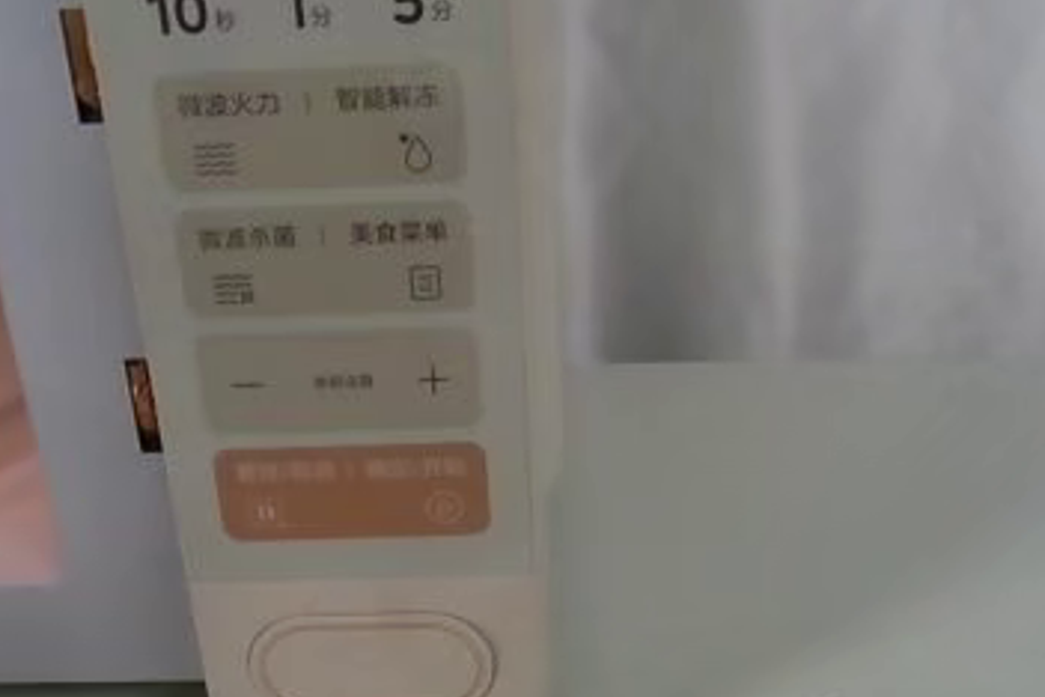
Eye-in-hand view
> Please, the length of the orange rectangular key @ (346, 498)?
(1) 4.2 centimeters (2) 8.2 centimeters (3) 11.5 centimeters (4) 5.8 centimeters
4
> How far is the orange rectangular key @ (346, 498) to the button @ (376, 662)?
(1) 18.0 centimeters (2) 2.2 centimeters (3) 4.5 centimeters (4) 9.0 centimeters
3
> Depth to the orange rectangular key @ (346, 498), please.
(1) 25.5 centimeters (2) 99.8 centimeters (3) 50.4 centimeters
1
